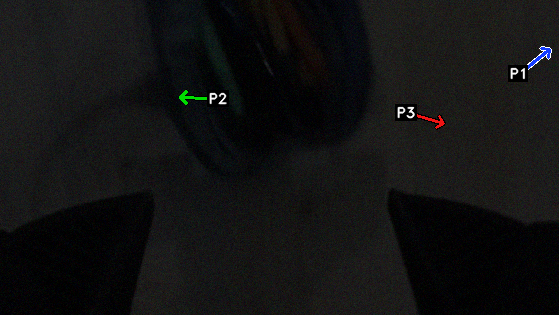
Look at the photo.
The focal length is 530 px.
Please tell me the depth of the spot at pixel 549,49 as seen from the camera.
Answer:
Approx. 39.3 centimeters.
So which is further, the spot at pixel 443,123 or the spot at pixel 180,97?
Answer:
The spot at pixel 443,123.
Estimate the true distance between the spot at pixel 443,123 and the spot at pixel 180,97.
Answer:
Approx. 19.9 centimeters.
